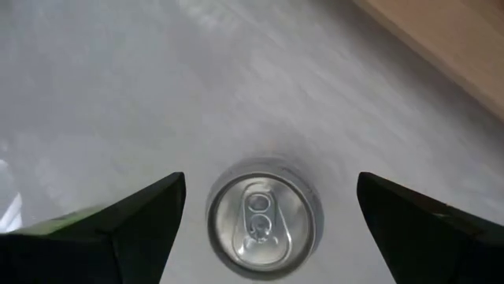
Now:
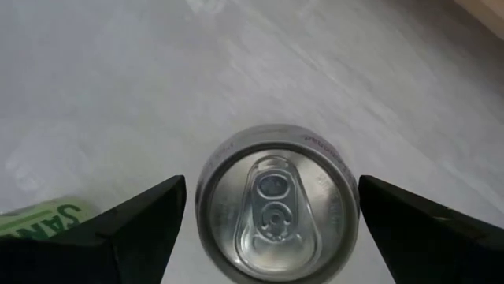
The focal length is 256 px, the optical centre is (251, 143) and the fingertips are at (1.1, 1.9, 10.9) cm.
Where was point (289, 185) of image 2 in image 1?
[269, 203]
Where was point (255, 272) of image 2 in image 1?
[245, 263]
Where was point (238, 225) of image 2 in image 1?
[234, 229]
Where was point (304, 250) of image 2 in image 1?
[279, 249]
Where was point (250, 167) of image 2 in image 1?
[243, 189]
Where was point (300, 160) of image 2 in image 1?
[278, 185]
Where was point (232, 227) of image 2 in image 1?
[230, 230]
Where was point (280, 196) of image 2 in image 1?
[263, 210]
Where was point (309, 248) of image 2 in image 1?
[283, 248]
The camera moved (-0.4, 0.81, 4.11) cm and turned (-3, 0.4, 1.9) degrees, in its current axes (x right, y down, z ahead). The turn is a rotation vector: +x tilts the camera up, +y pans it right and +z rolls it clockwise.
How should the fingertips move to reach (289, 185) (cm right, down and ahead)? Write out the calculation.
Match in image 1: (269, 203)
Lens distortion: small
With the camera's turn undone = (269, 203) rotated by (3, -0.4, -1.9) degrees = (269, 188)
Disparity in x = 269 - 289 = -20 px
Pixels from centre = 269 - 251 = 18 px
Depth = (focal length * move right - pixels from centre * move ahead) / disparity = (256 * (-0.4) - 18 * 4.11) / (-20) = (-102.4 - 73.98) / (-20) = -176.38 / (-20) = 8.8 cm
Right of the camera = (x - centre x) * depth / focal length = (289 - 251) * 8.8 / 256 = 1.3 cm
Down from the camera = (y - centre y) * depth / focal length = (185 - 143) * 8.8 / 256 = 1.4 cm
From the fingertips = (right, down, depth) - fingertips = (1.3, 1.4, 8.8) - (1.1, 1.9, 10.9) = (0.2, -0.5, -2.1) cm
If I closed now, would that point be between the fingertips? maybe
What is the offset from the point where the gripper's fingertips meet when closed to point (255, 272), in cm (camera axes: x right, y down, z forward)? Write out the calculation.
Match in image 1: (245, 263)
Lens distortion: small
With the camera's turn undone = (245, 263) rotated by (3, -0.4, -1.9) degrees = (247, 247)
Disparity in y = 247 - 272 = -25 px
Pixels from centre = 247 - 143 = 104 px
Depth = (focal length * move down - pixels from centre * move ahead) / disparity = (256 * 0.81 - 104 * 4.11) / (-25) = (207.36 - 427.44) / (-25) = -220.08 / (-25) = 8.8 cm
Right of the camera = (x - centre x) * depth / focal length = (255 - 251) * 8.8 / 256 = 0.1 cm
Down from the camera = (y - centre y) * depth / focal length = (272 - 143) * 8.8 / 256 = 4.4 cm
From the fingertips = (right, down, depth) - fingertips = (0.1, 4.4, 8.8) - (1.1, 1.9, 10.9) = (-1.0, 2.5, -2.1) cm
If I closed now, would that point be between the fingertips? maybe
